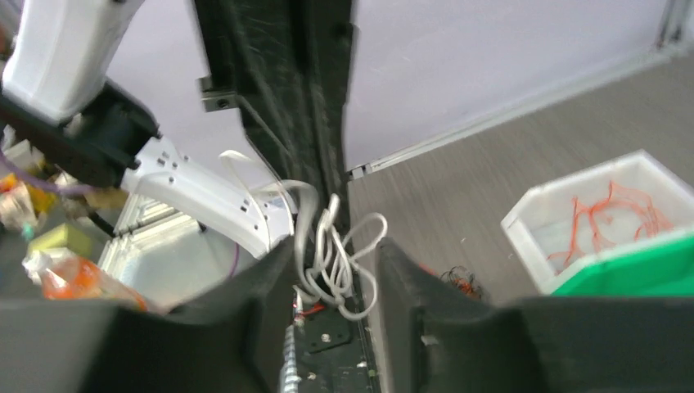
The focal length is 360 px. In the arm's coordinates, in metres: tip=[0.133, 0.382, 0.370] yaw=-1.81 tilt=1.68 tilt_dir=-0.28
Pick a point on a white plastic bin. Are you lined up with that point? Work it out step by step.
White plastic bin: at (538, 221)
Spot straight below the gripper: (335, 243)
Offset right in the picture ≈ 0.179 m
Offset up in the picture ≈ 0.237 m
Picture right, in the arm's axes = (cos(yaw), sin(yaw)) = (cos(-1.81), sin(-1.81)) = (-0.237, -0.972)
Picture up, in the arm's axes = (-sin(yaw), cos(yaw)) = (0.972, -0.237)
Move = offset right · picture right + offset up · picture up = 0.179 · (-0.237, -0.972) + 0.237 · (0.972, -0.237) = (0.188, -0.230) m
New position = tip + move = (0.133, 0.382) + (0.188, -0.230) = (0.321, 0.152) m
Length of the move = √(0.188² + (-0.230)²) = 0.297 m
Lined up (within 0.02 m)? 0.297 ≥ 0.02, so no
